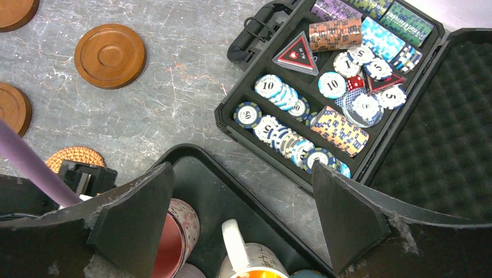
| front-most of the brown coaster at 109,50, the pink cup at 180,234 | pink cup |
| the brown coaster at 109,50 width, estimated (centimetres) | 11 |
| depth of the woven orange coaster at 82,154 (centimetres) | 37 |
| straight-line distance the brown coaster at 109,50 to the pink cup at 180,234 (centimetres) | 32 |
